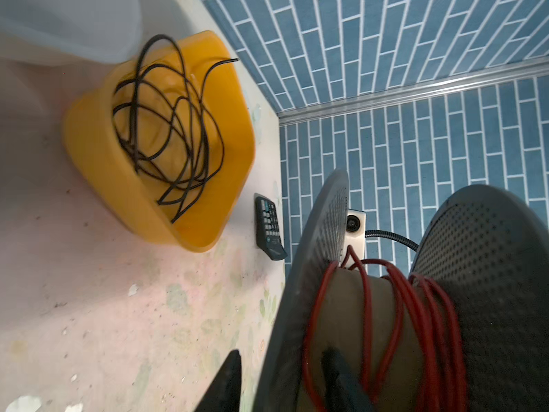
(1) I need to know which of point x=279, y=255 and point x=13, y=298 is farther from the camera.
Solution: point x=279, y=255
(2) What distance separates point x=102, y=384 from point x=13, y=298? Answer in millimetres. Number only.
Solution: 100
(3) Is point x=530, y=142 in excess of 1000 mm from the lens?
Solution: No.
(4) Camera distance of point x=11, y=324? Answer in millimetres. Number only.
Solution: 150
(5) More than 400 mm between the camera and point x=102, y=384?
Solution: No.
